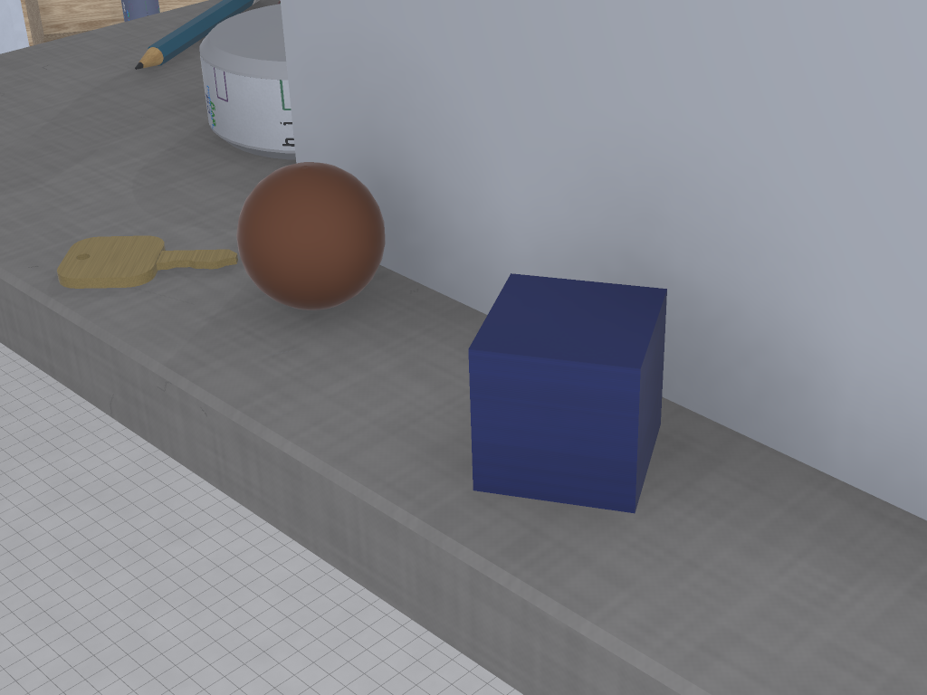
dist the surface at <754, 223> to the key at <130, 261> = 191 mm
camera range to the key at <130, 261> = 393 mm
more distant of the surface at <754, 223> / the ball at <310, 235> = the ball at <310, 235>
